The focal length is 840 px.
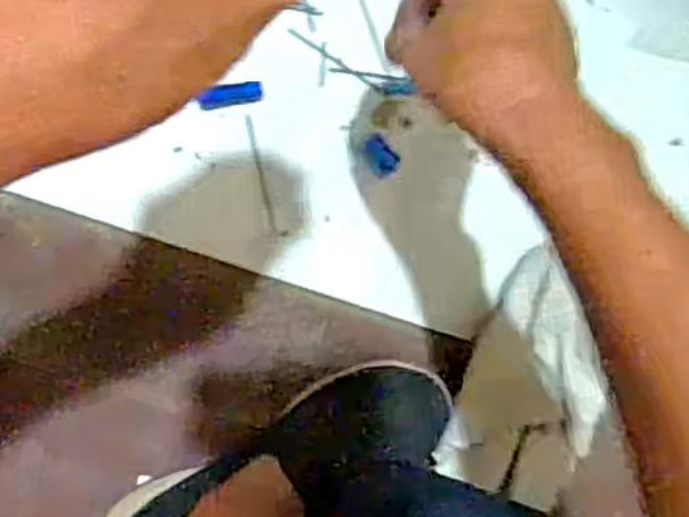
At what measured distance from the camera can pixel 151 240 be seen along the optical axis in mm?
599

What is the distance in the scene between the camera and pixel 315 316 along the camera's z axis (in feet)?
2.094

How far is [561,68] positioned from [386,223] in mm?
288

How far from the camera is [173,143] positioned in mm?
597

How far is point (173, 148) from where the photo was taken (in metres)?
0.595

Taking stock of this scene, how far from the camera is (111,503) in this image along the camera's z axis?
1.973ft

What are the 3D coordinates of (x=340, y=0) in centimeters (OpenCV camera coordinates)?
(-0.6, -18.7, 60.9)

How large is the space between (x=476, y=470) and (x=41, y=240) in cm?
35.0

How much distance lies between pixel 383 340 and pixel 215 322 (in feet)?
0.419

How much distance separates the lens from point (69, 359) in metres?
0.592

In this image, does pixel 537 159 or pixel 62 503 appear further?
pixel 62 503

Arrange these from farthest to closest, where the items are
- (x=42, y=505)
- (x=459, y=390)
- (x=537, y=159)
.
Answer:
(x=459, y=390) → (x=42, y=505) → (x=537, y=159)

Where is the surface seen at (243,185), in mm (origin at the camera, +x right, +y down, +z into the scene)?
(-77, -54, 614)

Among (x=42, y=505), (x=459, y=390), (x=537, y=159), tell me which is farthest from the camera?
(x=459, y=390)

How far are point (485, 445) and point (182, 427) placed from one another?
0.218 m

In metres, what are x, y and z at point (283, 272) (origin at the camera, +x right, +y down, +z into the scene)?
(-0.049, 0.010, 0.630)

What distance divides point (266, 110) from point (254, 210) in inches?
2.89

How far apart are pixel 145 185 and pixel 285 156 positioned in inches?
4.13

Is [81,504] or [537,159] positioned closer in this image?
[537,159]

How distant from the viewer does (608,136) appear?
0.352m

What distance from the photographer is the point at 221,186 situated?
609 millimetres

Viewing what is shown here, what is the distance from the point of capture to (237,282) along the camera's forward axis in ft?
2.037
